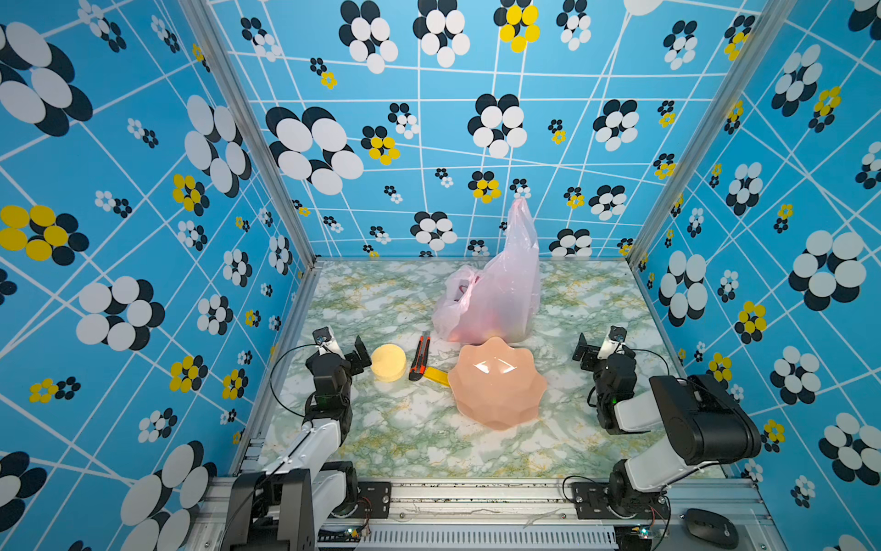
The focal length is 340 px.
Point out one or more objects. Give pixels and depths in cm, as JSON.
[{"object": "pink plastic bag", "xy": [496, 300], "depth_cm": 90.1}, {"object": "pink scalloped fruit plate", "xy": [495, 384], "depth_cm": 92.7}, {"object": "yellow flat piece", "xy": [434, 374], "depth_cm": 93.8}]
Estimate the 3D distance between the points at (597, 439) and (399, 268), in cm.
79.5
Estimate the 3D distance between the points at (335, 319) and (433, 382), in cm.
38.3
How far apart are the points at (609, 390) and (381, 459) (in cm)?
55.4
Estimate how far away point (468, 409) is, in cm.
85.8
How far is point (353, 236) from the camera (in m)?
1.198
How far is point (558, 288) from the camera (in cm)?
114.2
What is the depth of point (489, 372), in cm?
94.1
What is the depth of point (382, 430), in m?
0.856
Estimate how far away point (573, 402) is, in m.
0.893
